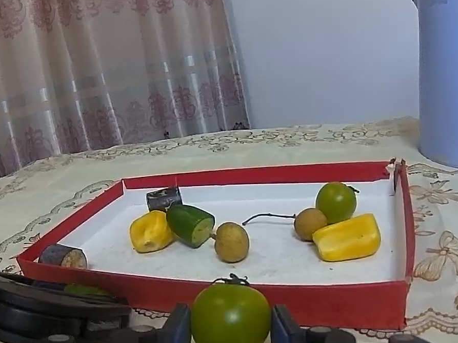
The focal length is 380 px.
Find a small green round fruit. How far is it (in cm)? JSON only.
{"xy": [337, 198], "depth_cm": 31.0}
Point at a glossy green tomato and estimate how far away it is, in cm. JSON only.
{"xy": [229, 314], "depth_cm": 13.3}
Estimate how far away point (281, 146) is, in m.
0.584
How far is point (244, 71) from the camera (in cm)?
141.1
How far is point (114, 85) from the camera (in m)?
1.119
